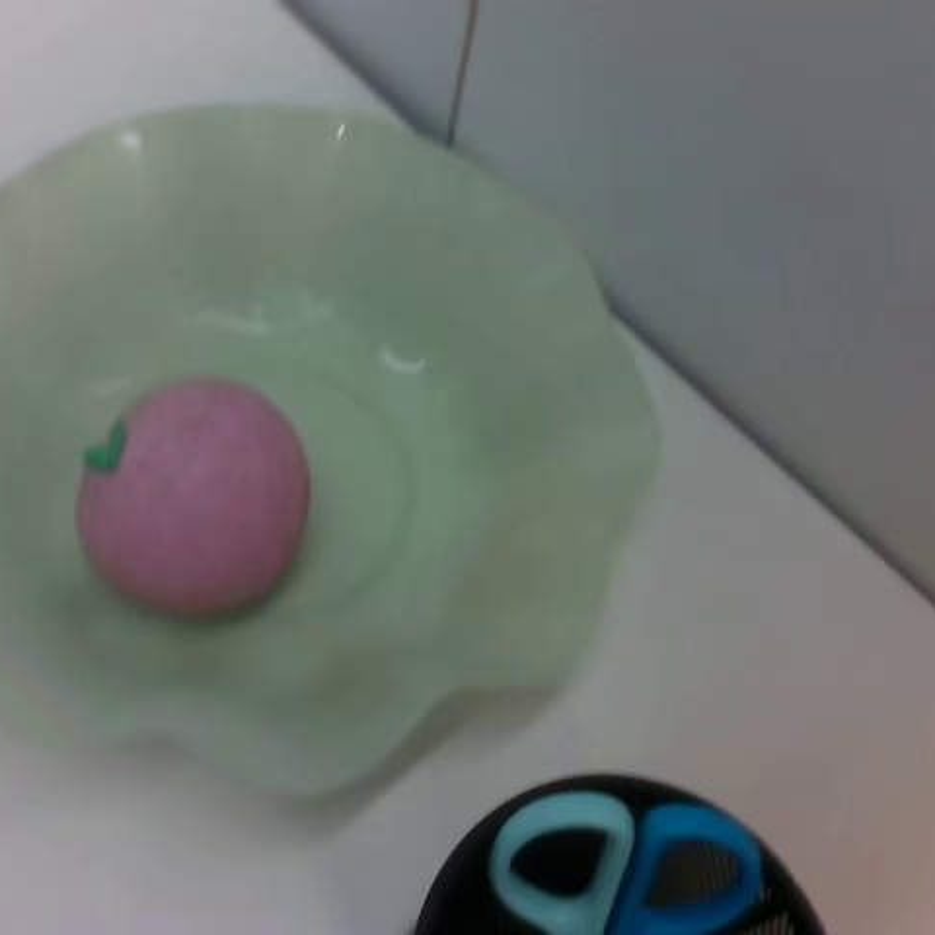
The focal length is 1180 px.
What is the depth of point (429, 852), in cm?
32.8
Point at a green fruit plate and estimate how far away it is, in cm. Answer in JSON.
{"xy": [503, 351], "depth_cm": 37.6}
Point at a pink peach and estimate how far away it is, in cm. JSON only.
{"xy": [193, 495], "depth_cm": 31.0}
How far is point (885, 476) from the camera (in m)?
0.368
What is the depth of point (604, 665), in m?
0.359
